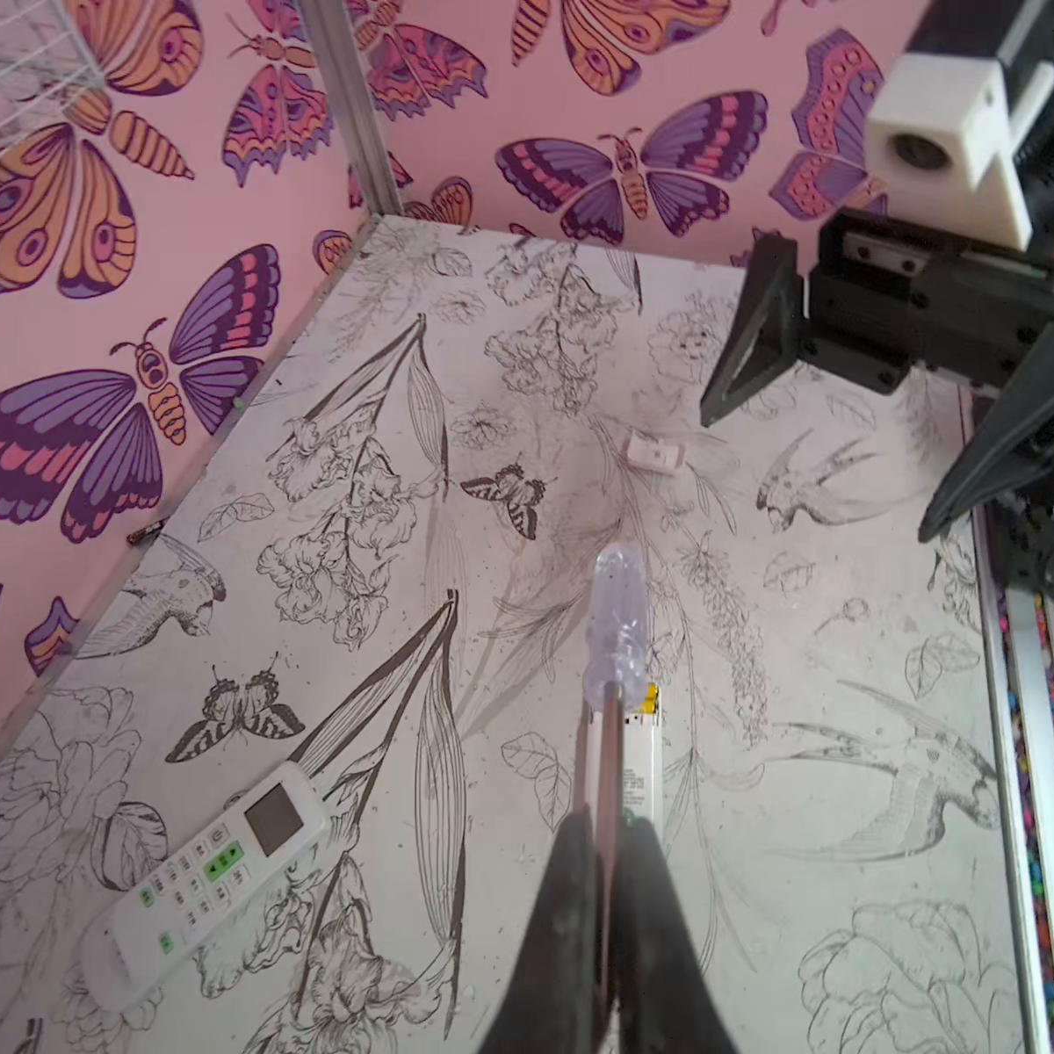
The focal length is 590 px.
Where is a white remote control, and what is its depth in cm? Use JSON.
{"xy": [155, 927], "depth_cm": 36.5}
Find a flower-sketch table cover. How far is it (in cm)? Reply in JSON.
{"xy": [348, 617], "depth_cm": 48.8}
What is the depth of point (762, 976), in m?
0.363
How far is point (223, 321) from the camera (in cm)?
60.9
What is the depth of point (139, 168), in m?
0.502
